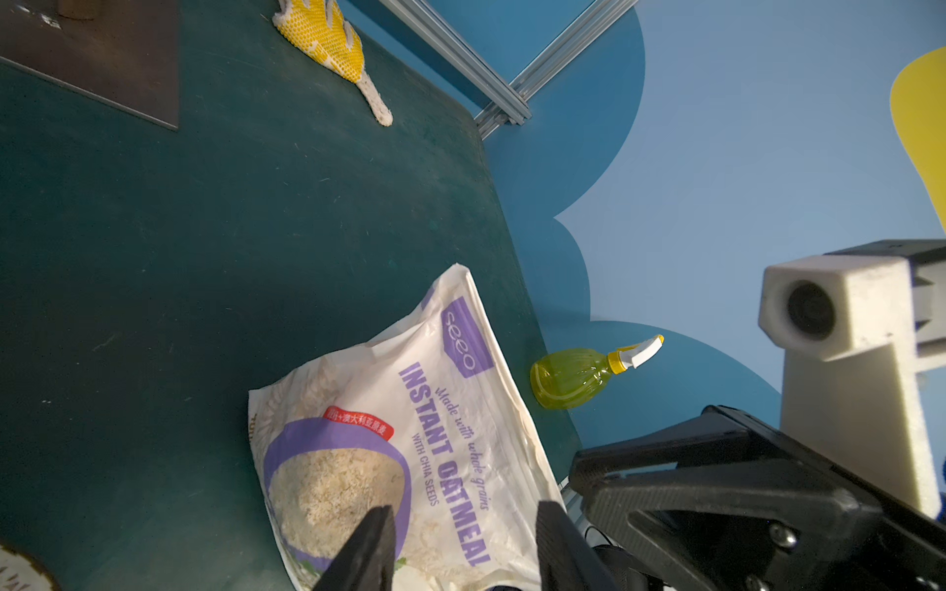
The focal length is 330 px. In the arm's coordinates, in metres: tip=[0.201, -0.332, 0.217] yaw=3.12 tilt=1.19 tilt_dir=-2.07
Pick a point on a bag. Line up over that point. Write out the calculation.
Bag: at (399, 421)
Going straight down, the gripper lands at: (231, 511)
Offset right in the image ≈ 0.022 m
Offset up in the image ≈ 0.036 m
Image right, in the arm's axes = (cos(yaw), sin(yaw)) = (cos(3.12), sin(3.12)) = (-1.000, 0.022)
Image up, in the arm's axes = (-sin(yaw), cos(yaw)) = (-0.022, -1.000)
Move = offset right × image right + offset up × image up = 0.022 × (-1.000, 0.022) + 0.036 × (-0.022, -1.000) = (-0.023, -0.036) m
Target = tip + move = (0.201, -0.332) + (-0.023, -0.036) = (0.178, -0.368) m
Distance to move = √((-0.023)² + (-0.036)²) = 0.043 m
Lined up to begin with (within 0.02 m)? 0.043 ≥ 0.02, so no
